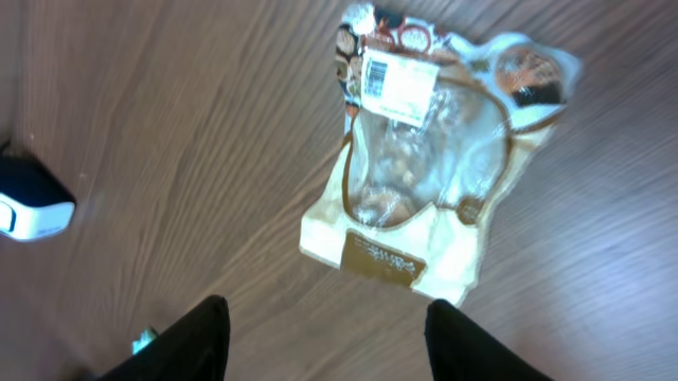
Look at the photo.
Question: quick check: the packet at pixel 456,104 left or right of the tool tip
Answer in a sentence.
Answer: With respect to the fingers, the packet at pixel 456,104 is located on the right.

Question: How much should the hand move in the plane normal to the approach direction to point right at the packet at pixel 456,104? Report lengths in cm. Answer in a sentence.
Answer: In the end effector's frame, pointing the fingers straight at the packet at pixel 456,104 calls for a shift of 7.5 centimetres right and 3.0 centimetres up.

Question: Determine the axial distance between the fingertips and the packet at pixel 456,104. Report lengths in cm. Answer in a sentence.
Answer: The remaining forward travel before the fingers are even with the packet at pixel 456,104 is 14.9 centimetres.

